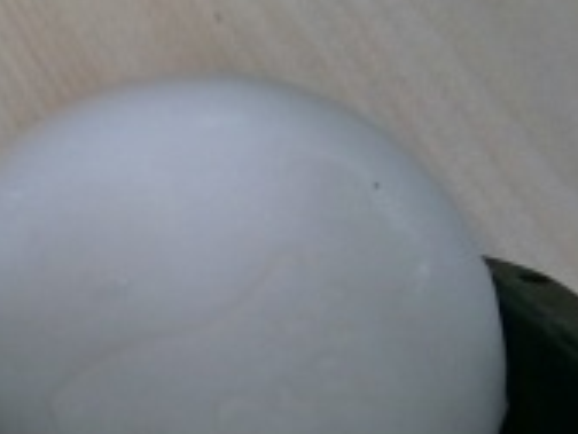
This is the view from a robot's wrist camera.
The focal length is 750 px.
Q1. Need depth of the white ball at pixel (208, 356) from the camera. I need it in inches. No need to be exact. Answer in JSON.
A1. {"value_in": 3}

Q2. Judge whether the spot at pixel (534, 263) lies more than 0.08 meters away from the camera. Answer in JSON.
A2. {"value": true}

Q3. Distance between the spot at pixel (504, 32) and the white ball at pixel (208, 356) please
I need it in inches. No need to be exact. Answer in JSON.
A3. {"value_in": 4}

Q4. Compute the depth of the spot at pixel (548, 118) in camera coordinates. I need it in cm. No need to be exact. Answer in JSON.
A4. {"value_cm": 15}

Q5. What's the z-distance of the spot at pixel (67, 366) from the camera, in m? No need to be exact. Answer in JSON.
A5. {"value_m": 0.07}

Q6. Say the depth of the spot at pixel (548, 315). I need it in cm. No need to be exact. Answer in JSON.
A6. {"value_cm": 9}

